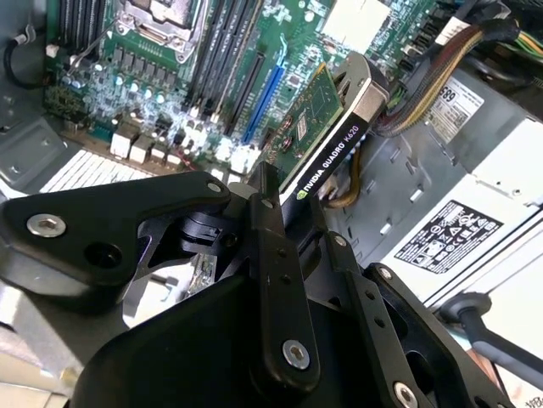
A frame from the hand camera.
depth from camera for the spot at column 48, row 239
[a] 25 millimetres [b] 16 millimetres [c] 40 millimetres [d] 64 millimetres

[d]

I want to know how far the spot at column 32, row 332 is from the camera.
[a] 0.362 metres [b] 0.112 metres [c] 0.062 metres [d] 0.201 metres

[c]

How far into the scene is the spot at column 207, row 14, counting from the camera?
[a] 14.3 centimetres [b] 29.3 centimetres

[b]

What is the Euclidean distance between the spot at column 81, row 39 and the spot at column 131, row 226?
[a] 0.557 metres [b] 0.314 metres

[b]

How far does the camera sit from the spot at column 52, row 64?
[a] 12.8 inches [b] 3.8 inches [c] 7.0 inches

[a]

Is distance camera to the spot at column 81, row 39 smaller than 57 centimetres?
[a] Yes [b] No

[a]

